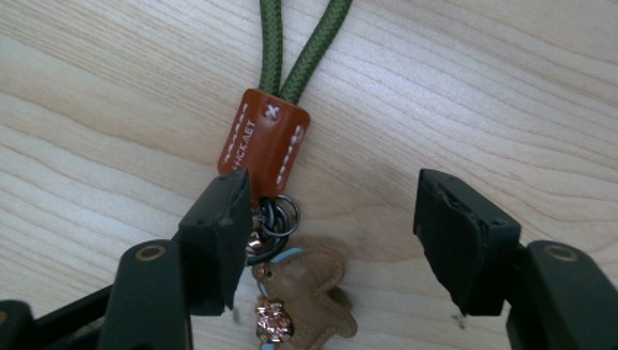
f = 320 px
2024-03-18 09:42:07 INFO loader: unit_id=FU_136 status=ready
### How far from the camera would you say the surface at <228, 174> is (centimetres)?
about 10.6 cm

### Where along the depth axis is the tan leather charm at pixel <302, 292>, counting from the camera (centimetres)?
about 12.3 cm

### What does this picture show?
A black gripper is over a pale wooden surface where a green cord with a brown tag, metal rings and a tan charm is lying.

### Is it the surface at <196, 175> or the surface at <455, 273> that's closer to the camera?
the surface at <455, 273>

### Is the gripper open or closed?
It is open.

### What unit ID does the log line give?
The unit ID is FU_136.

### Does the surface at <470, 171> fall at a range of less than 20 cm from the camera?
yes

